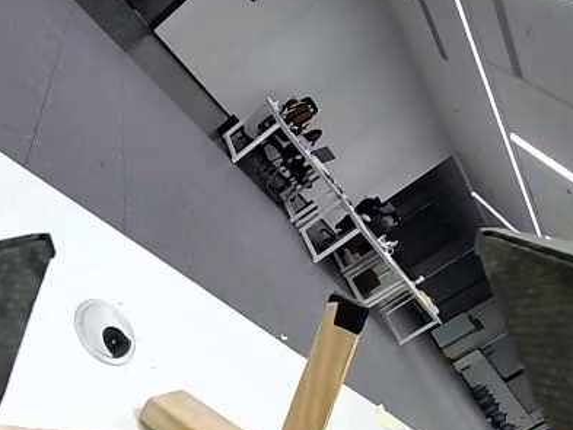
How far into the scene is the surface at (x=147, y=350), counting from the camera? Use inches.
14.0 in
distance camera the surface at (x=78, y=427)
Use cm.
25.7 cm
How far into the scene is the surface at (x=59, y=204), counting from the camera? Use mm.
387 mm
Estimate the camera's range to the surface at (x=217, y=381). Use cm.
41.0 cm
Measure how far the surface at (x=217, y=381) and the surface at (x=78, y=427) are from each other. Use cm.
16.6 cm
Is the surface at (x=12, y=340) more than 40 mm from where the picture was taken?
yes
